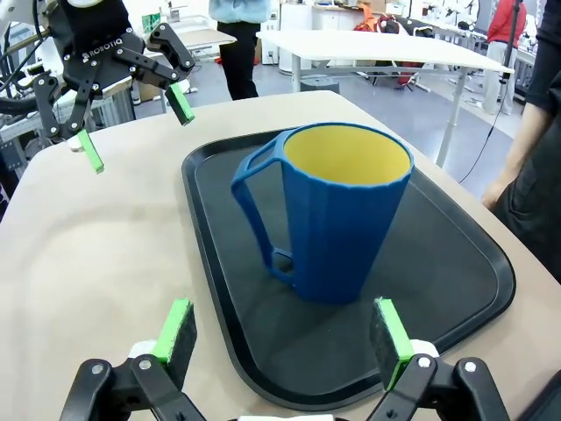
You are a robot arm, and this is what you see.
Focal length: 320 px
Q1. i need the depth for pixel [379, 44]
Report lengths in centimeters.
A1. 113.0 centimeters or so.

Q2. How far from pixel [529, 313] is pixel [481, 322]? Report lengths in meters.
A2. Around 0.074 meters, point to point.

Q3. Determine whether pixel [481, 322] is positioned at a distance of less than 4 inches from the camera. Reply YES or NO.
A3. NO

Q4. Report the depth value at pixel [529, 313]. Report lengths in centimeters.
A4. Close to 21.8 centimeters.

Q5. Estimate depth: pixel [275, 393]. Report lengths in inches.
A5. 6.9 inches or so.

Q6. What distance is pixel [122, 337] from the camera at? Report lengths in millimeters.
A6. About 212 millimeters from the camera.

